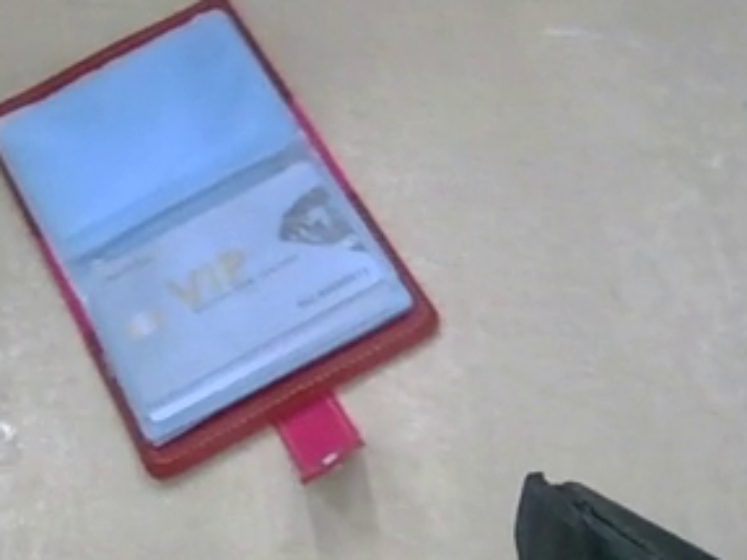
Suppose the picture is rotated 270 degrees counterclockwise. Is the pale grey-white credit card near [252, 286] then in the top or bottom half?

top

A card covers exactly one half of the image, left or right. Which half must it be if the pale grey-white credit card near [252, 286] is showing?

right

